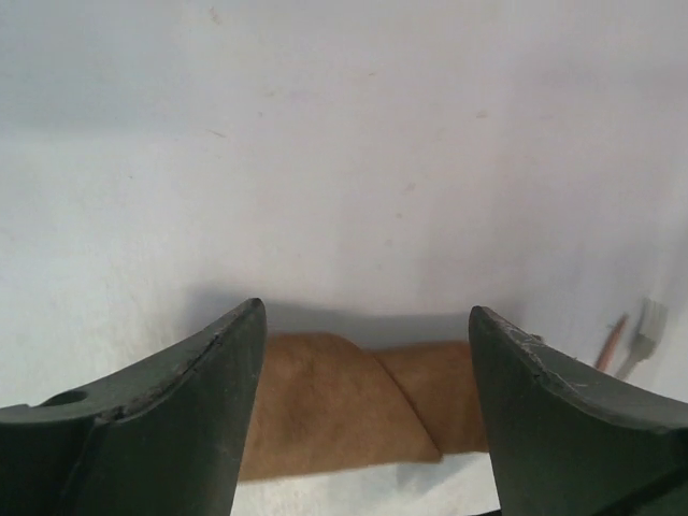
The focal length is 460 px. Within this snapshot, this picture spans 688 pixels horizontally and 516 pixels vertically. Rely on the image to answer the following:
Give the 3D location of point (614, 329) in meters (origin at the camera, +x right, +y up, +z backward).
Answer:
(0.267, -0.071, -0.438)

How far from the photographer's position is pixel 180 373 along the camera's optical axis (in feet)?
0.294

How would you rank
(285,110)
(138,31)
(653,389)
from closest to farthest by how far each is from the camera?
(138,31) < (285,110) < (653,389)

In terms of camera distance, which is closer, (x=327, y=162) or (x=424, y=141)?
(x=327, y=162)

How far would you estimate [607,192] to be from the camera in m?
0.339

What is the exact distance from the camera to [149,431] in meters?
0.074

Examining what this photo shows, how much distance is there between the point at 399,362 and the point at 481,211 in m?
0.103

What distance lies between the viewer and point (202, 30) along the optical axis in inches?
6.61

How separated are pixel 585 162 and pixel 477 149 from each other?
10.8 cm

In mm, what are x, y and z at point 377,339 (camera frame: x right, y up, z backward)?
(21, -48, -274)

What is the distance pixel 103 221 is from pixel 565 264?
0.313 meters

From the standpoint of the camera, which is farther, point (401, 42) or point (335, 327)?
point (335, 327)

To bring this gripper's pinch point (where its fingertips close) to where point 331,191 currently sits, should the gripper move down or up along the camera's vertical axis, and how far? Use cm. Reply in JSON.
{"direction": "up", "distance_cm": 5.0}

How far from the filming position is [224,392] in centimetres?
10.9

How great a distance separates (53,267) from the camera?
0.571 ft

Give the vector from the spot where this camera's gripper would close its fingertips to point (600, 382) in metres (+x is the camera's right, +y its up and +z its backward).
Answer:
(0.040, -0.005, 0.067)

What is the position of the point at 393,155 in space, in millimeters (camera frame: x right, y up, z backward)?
(25, 51, -229)

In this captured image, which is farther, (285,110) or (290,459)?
(290,459)

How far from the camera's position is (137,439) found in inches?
2.76

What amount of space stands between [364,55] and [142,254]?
0.126 m

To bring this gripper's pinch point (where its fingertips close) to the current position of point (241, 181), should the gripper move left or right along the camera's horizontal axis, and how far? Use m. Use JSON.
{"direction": "left", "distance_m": 0.050}

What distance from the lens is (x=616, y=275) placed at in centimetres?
39.7

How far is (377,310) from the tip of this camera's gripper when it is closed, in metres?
0.117

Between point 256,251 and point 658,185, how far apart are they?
35.2cm

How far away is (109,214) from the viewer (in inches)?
6.94

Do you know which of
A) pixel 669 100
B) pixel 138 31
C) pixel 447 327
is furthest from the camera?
pixel 669 100

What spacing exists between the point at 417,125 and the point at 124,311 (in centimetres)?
15.9
